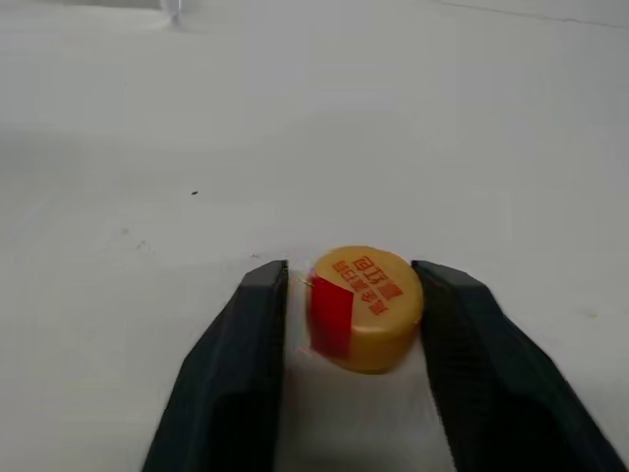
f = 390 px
### Where along the depth axis is the yellow-orange cap @ 367,306, counting from the camera? A rough figure will do.
About 0.08 metres.

### Where along the depth axis is pixel 390,383, counting from the camera? A rough figure will do.
About 0.09 metres.

### Where along the depth axis is pixel 486,328, counting from the camera? A rough figure will do.
About 0.07 metres.

### Where along the depth axis is pixel 319,422, counting from the camera? A rough figure will do.
About 0.09 metres.

